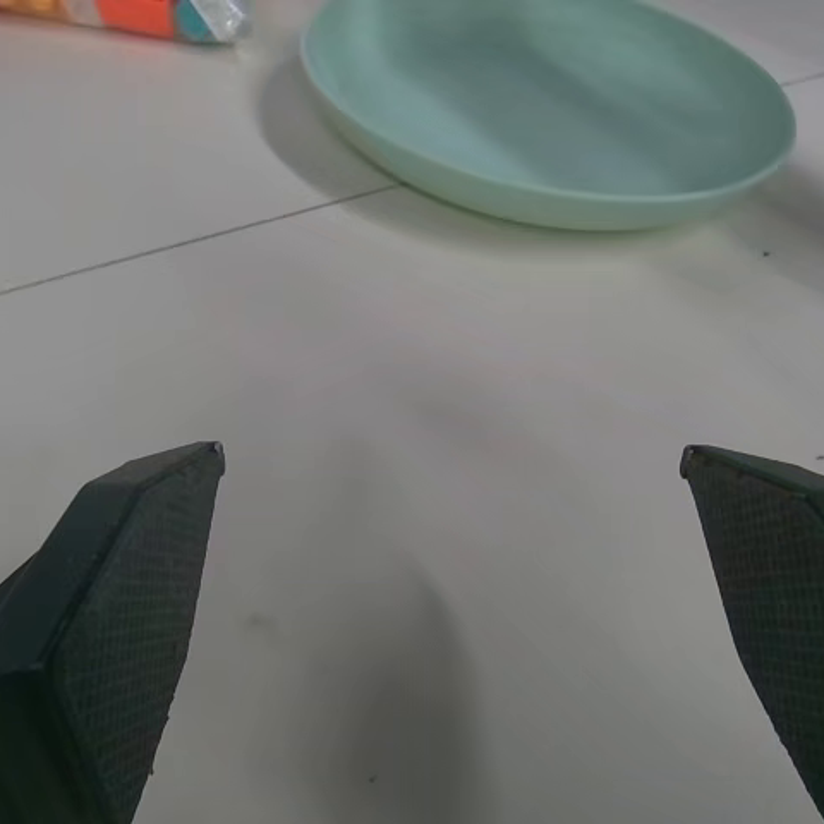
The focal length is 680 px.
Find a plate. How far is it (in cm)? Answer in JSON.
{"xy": [546, 102], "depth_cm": 29.1}
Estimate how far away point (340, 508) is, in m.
0.151
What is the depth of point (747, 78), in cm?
28.1
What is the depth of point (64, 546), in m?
0.066
